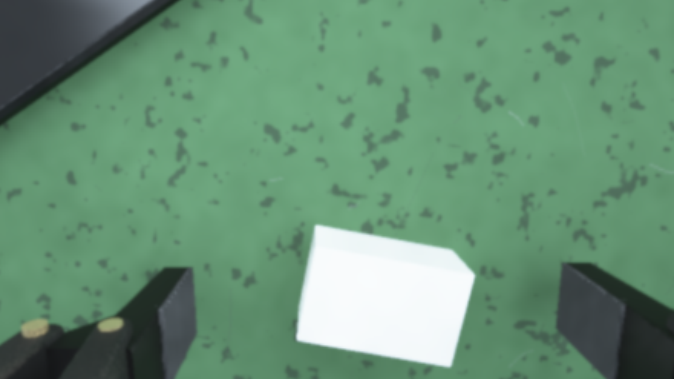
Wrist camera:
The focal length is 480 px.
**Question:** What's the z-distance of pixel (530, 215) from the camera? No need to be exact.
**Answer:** roughly 0.14 m

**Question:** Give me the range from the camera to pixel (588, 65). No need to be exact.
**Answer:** roughly 0.14 m

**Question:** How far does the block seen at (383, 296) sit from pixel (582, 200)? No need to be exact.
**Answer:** roughly 0.07 m

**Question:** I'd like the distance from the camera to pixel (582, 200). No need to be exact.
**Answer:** roughly 0.14 m

